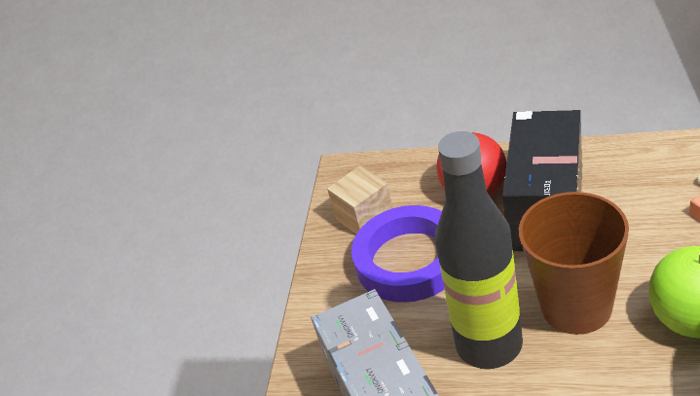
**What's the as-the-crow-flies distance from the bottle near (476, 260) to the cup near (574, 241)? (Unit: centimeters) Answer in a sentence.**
The vector from the bottle near (476, 260) to the cup near (574, 241) has a length of 15.4 centimeters.

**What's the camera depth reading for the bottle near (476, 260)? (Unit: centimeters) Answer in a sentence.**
Seen from the camera, the bottle near (476, 260) lies at a depth of 70.3 centimeters.

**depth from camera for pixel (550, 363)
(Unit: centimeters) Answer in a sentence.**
From the look of it, pixel (550, 363) is 78.7 centimeters from the camera.

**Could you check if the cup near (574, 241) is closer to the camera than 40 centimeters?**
No

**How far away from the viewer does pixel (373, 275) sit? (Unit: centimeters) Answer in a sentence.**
The estimated depth of pixel (373, 275) from the camera is 87.0 centimeters.

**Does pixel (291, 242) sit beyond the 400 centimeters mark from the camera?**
No

